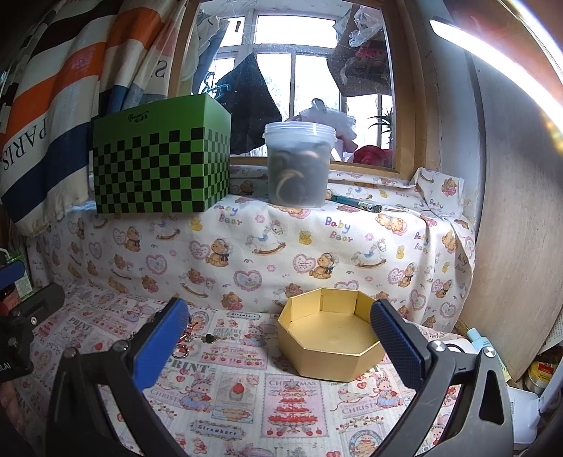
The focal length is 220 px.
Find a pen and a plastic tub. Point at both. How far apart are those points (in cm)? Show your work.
Pen: at (352, 202), depth ≈ 28.2 cm
Plastic tub: at (299, 148), depth ≈ 23.5 cm
Difference in the image plane ≈ 9.5 cm
Depth difference = 28.2 - 23.5 = 4.7 cm
Distance = √(difference in the image plane² + depth difference²) = √(9.5² + 4.7²) = 10.6 cm
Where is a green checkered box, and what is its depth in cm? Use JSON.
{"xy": [161, 156], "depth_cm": 19.8}
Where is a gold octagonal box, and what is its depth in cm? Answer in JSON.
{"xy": [327, 337], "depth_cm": 23.0}
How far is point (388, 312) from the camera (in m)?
0.090
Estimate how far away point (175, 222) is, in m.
0.245
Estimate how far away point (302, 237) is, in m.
0.254
